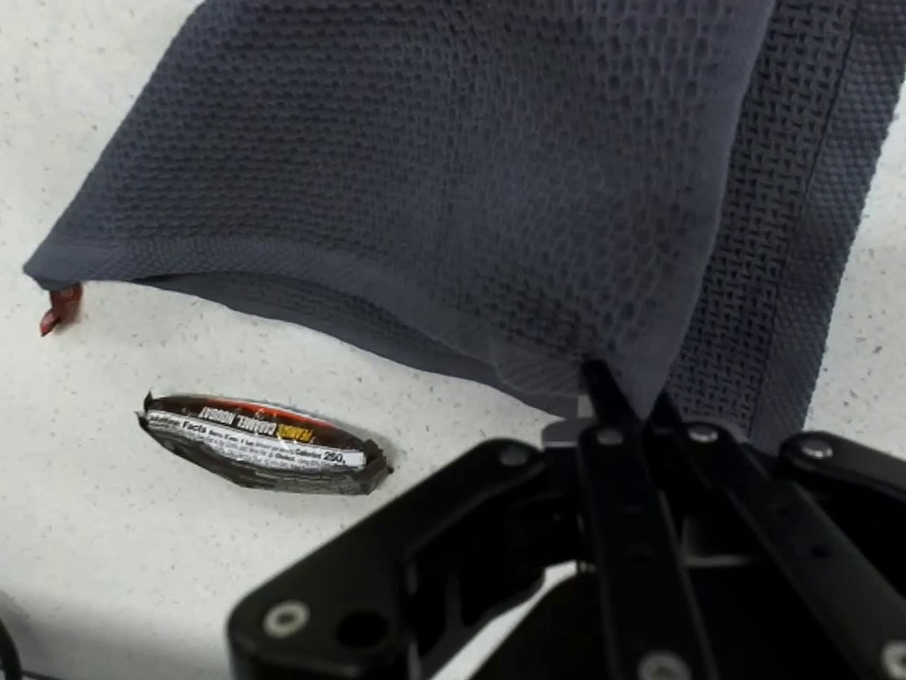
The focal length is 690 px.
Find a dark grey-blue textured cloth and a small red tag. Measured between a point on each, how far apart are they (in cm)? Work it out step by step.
Dark grey-blue textured cloth: pixel (512, 187), depth ≈ 17.7 cm
Small red tag: pixel (64, 317), depth ≈ 34.9 cm
Difference across the image ≈ 22.4 cm
Depth difference = 34.9 - 17.7 = 17.2 cm
Total distance = sqrt(difference across the image^2 + depth difference^2) = sqrt(22.4^2 + 17.2^2) = 28.2 cm
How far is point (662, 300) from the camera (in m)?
0.168
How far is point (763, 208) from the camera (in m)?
0.224
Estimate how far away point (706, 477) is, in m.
0.109
